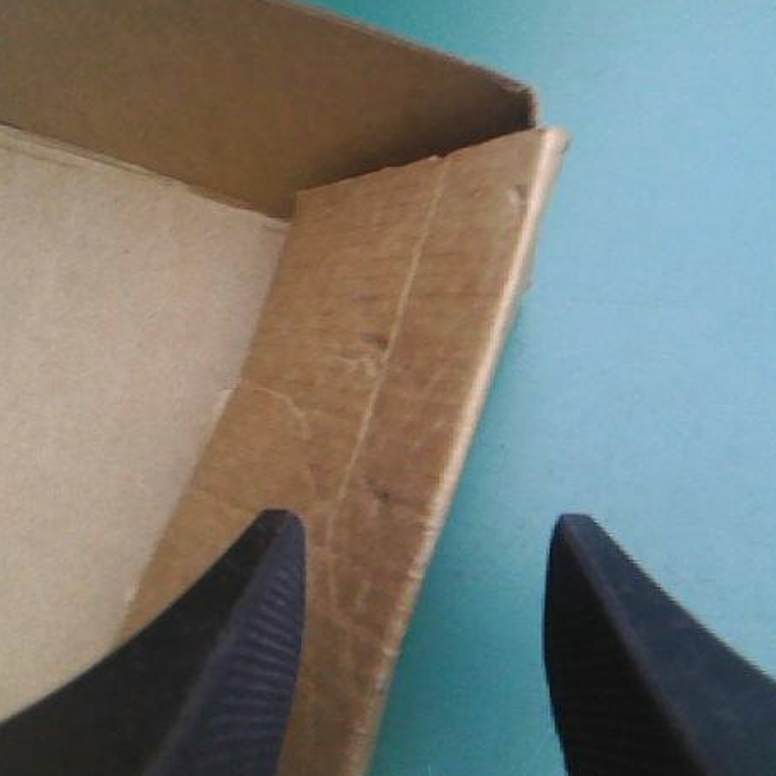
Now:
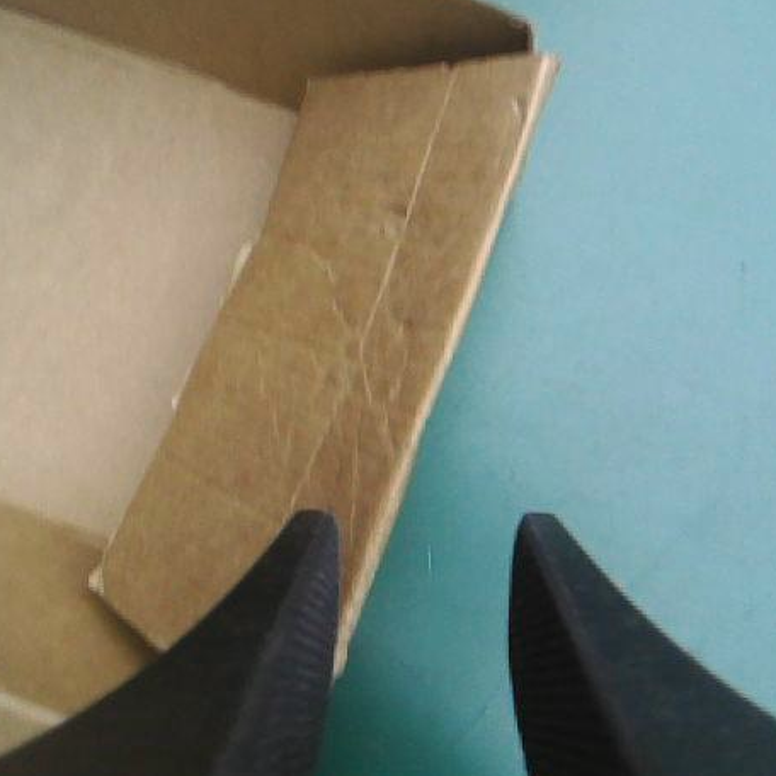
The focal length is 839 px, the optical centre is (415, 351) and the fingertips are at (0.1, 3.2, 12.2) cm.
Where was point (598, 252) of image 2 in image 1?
[624, 370]
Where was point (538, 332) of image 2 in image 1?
[556, 472]
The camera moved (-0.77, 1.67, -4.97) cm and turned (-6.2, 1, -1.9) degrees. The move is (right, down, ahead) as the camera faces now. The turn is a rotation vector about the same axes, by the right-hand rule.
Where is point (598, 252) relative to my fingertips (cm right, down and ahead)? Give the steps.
Match in image 1: (624, 370)
Lens distortion: small
Corrected for the turn = (624, 370) rotated by (6.2, -1, 1.9) degrees = (610, 286)
Parallax in y = 286 - 252 = 34 px
Pixels from centre = 286 - 351 = -65 px
Depth = (focal length · move down - pixels from centre · move ahead) / parallax = (839 · 1.67 - (-65) · (-4.97)) / 34 = (1401.13 - 323.05) / 34 = 1078.08 / 34 = 31.7 cm
Right of the camera = (x - centre x) · depth / focal length = (598 - 415) · 31.7 / 839 = 6.9 cm
Down from the camera = (y - centre y) · depth / focal length = (252 - 351) · 31.7 / 839 = -3.7 cm
Offset = (right, down, depth) - fingertips = (6.9, -3.7, 31.7) - (0.1, 3.2, 12.2) = (6.8, -6.9, 19.5) cm
Between the fingers? no
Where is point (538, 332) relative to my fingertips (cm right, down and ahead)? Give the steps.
Match in image 1: (556, 472)
Lens distortion: small
Corrected for the turn = (556, 472) rotated by (6.2, -1, 1.9) degrees = (537, 384)
Parallax in y = 384 - 332 = 52 px
Pixels from centre = 384 - 351 = 33 px
Depth = (focal length · move down - pixels from centre · move ahead) / parallax = (839 · 1.67 - 33 · (-4.97)) / 52 = (1401.13 - (-164.01)) / 52 = 1565.14 / 52 = 30.1 cm
Right of the camera = (x - centre x) · depth / focal length = (538 - 415) · 30.1 / 839 = 4.4 cm
Down from the camera = (y - centre y) · depth / focal length = (332 - 351) · 30.1 / 839 = -0.7 cm
Offset = (right, down, depth) - fingertips = (4.4, -0.7, 30.1) - (0.1, 3.2, 12.2) = (4.3, -3.9, 17.9) cm
Between the fingers? no
